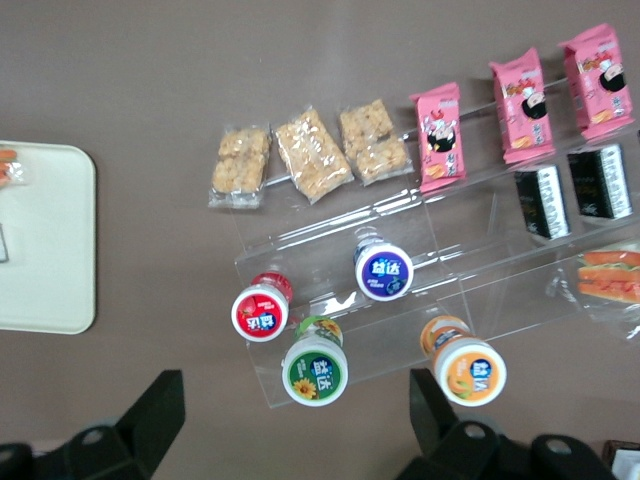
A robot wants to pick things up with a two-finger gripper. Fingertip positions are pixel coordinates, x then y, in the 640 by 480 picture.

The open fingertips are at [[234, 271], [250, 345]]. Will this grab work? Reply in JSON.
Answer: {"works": true}

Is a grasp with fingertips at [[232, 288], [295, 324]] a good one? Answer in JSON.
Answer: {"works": true}

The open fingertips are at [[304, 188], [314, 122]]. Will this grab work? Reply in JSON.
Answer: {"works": false, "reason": "too_narrow"}

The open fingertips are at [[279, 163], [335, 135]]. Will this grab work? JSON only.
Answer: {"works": true}

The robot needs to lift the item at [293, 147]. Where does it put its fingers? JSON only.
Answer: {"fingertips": [[288, 184], [333, 131]]}

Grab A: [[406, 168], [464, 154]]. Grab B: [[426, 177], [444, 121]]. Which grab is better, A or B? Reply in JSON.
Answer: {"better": "A", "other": "too_narrow"}

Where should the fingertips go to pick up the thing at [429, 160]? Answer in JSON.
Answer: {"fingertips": [[402, 139], [465, 138]]}

